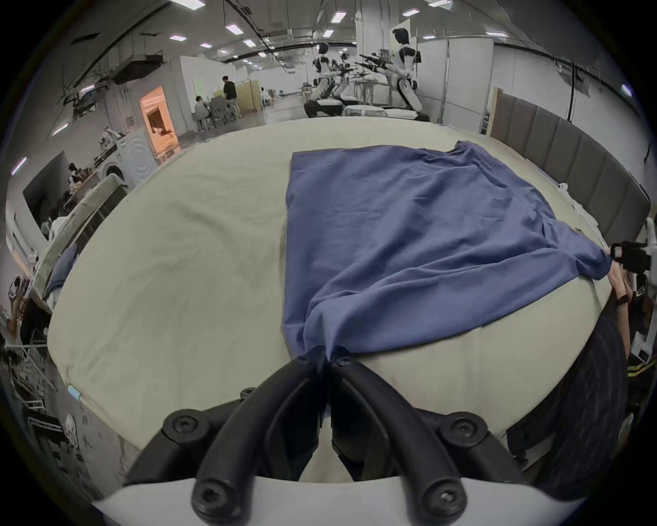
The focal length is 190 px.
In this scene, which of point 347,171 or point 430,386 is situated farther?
point 347,171

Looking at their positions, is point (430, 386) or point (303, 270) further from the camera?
point (303, 270)

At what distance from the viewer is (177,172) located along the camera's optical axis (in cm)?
47.0

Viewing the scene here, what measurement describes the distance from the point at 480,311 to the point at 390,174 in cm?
26.0

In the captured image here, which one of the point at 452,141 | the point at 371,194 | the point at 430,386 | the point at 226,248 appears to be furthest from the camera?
the point at 452,141

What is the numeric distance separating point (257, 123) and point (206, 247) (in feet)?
16.515

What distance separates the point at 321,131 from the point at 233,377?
2.244ft

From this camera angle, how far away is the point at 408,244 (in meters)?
0.194

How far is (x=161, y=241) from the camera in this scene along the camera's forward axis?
9.37 inches

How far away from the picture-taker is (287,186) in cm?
29.6

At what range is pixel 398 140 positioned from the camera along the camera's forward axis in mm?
465

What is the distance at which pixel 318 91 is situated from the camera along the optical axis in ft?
8.839

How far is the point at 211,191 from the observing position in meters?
0.319

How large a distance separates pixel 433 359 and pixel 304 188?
0.853 ft

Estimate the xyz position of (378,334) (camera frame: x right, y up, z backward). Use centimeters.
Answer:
(3.5, -5.0, -12.9)

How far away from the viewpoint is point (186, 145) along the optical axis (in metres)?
3.696

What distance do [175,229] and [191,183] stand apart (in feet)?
0.648

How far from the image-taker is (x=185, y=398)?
10.9 centimetres

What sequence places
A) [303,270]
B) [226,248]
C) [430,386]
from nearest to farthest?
[430,386], [303,270], [226,248]

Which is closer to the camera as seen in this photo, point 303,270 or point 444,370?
point 444,370

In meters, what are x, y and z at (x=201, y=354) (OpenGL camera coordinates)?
(-0.112, -0.080, -0.135)

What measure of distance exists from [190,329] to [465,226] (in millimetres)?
340

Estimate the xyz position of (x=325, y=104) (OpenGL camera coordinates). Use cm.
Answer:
(-6.5, 290.8, -278.9)
